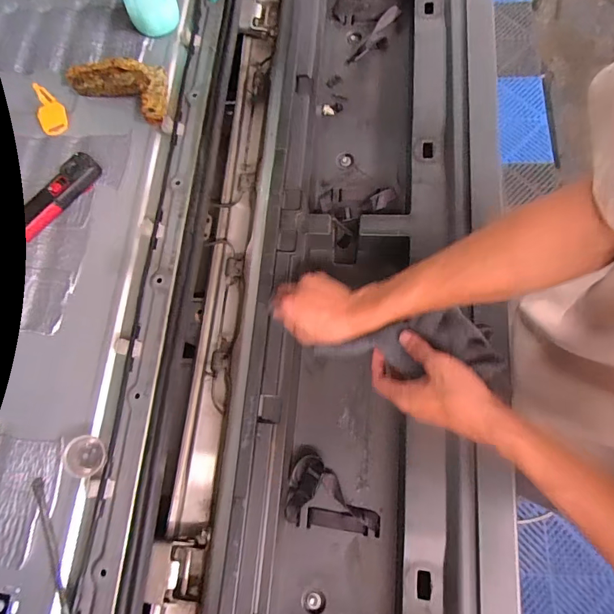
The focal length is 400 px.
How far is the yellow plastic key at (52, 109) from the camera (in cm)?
68.2
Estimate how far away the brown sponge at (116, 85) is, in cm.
68.3
